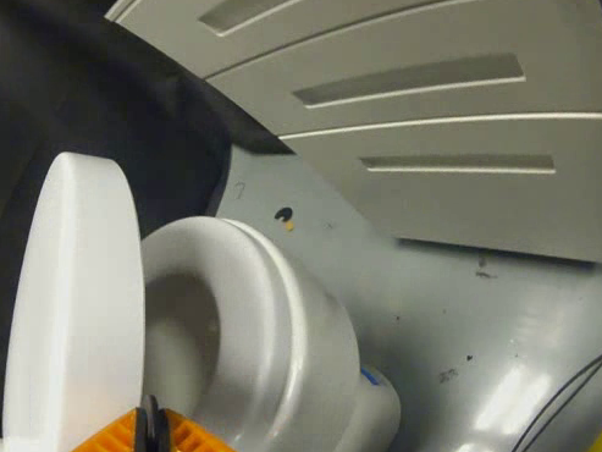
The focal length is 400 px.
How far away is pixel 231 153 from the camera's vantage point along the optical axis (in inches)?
46.25

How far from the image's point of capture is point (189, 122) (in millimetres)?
1113

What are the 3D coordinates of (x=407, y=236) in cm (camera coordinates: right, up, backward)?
(16.1, -1.6, -58.8)

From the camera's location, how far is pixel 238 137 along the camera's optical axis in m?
1.127

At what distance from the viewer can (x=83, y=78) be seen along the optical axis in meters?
0.885

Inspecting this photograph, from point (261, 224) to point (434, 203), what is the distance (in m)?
0.543

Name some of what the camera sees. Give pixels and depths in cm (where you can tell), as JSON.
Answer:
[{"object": "toilet lid", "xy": [77, 301]}, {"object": "grey panelled door", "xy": [403, 70], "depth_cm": 27.4}]

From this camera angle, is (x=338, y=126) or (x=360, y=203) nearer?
(x=338, y=126)

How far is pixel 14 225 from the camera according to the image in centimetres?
75.8

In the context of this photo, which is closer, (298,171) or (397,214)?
(397,214)

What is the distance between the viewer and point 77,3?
736 millimetres

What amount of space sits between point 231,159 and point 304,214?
407 millimetres

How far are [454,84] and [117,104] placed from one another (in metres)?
0.950

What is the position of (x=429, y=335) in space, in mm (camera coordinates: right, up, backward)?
(208, -182, -578)

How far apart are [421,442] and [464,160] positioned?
16.99 inches

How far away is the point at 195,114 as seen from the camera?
1.093m

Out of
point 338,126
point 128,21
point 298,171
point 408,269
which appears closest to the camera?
point 128,21

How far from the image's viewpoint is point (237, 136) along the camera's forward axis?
3.690 ft
